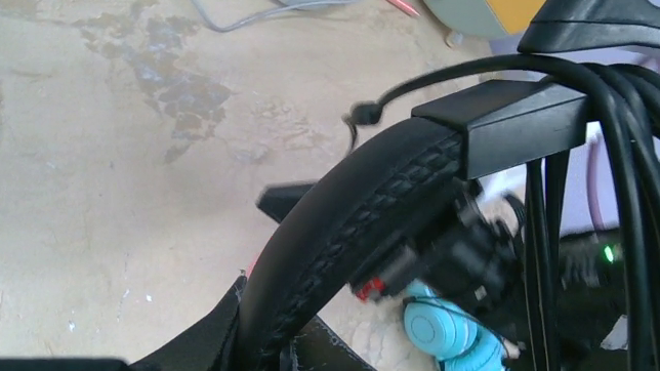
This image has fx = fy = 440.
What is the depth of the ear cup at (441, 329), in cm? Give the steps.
Physical size: about 8.3 cm
Endpoints: (405, 311), (471, 344)
Size in pixels = sqrt((471 - 405)^2 + (344 - 311)^2) = 74 px
Distance = focal length * physical size / size in pixels = 440 * 8.3 / 74 = 49.4 cm
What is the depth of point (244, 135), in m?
0.51
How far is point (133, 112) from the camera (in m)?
0.46
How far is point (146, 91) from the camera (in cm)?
46.5
